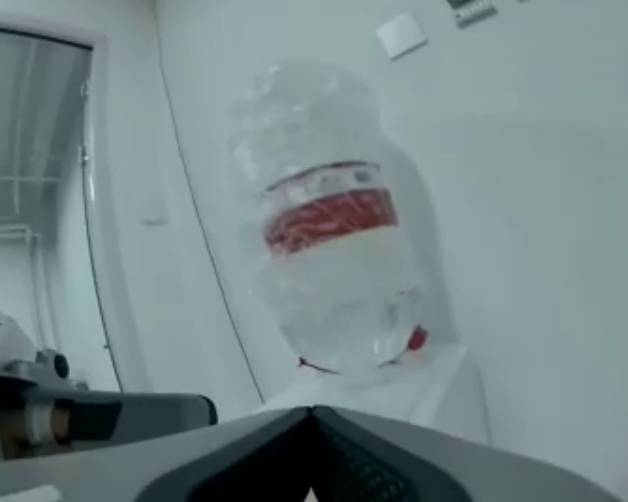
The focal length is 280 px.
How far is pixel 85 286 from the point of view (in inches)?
85.38

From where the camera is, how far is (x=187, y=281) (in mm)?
994

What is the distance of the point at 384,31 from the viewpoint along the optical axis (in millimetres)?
541

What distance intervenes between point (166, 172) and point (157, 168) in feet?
0.21

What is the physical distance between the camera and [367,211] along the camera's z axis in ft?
1.24

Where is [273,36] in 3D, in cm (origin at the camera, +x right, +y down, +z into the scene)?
(-11.8, -62.7, 72.3)

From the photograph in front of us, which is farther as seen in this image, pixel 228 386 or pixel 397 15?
pixel 228 386

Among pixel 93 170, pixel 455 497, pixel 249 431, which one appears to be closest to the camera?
pixel 455 497

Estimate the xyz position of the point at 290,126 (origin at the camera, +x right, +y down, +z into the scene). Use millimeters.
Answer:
(-32, -170, 374)

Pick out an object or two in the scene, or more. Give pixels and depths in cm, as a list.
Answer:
- dispenser (442, 397): 31.9 cm

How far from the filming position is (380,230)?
379 mm

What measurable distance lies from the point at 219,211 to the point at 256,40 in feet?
1.79

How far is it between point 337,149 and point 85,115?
1192mm

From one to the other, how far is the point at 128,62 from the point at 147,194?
70.1 cm

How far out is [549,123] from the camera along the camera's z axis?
38.4 centimetres

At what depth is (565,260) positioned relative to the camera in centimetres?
38.3

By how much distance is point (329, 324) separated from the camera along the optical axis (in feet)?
1.24

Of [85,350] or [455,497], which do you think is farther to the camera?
[85,350]
